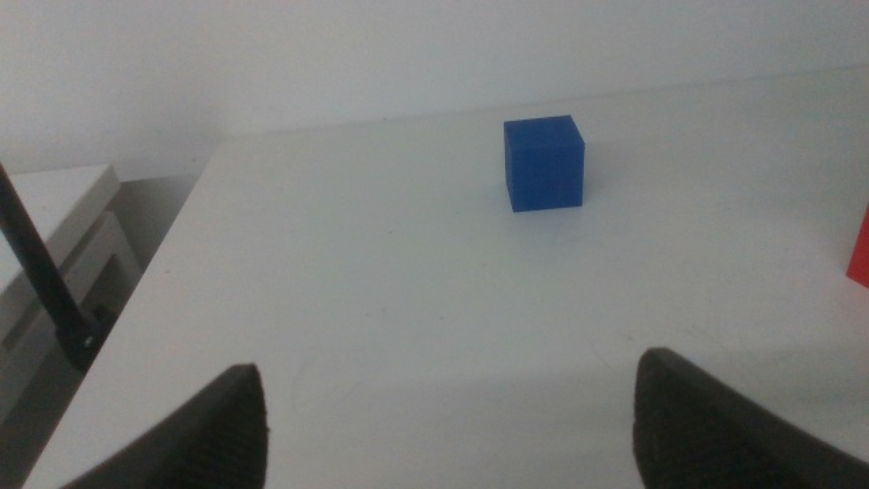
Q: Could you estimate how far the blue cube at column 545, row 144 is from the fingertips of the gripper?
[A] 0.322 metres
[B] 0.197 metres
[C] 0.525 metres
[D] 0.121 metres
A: A
